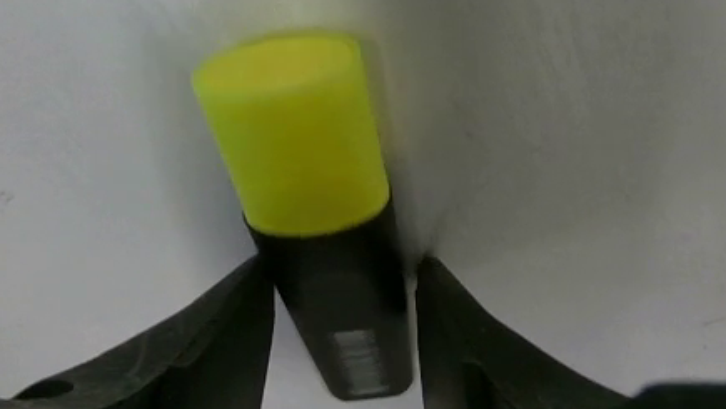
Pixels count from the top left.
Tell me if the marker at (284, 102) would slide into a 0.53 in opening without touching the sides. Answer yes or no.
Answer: No.
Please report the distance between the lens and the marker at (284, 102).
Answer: 10.0 cm.
